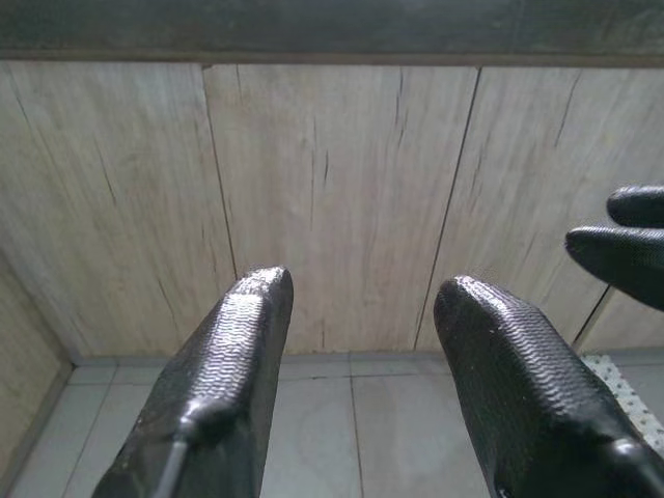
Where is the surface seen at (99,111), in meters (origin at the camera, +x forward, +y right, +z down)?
(0.622, -0.356, -0.201)

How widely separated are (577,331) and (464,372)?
1083 mm

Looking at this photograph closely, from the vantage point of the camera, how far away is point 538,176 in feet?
2.36

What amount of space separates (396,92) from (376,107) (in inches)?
1.42

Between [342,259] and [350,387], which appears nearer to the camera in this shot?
[342,259]

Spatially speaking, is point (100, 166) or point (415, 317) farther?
point (415, 317)

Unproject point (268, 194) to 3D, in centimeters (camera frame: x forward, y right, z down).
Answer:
(72.1, -11.9, -8.9)

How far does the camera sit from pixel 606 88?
626mm

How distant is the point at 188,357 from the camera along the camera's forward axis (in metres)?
0.06

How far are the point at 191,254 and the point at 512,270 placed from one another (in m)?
0.64

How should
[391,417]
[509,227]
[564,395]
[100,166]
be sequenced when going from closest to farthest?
[564,395]
[100,166]
[509,227]
[391,417]

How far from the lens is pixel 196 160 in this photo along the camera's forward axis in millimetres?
675

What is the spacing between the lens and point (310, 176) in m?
0.70

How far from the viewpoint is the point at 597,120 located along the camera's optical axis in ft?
2.16

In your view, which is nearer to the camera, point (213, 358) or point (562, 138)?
point (213, 358)

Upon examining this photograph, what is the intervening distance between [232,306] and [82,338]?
106.5 cm

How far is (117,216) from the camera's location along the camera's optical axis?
74.3cm

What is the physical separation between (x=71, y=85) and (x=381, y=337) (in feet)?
2.50

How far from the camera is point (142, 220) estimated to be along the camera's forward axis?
750mm

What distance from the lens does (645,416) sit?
97.3 centimetres

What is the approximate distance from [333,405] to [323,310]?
21.8cm

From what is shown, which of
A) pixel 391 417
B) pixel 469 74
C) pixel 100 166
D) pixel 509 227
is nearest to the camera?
pixel 469 74

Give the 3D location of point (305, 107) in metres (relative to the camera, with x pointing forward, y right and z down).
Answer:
(0.625, -0.048, -0.207)
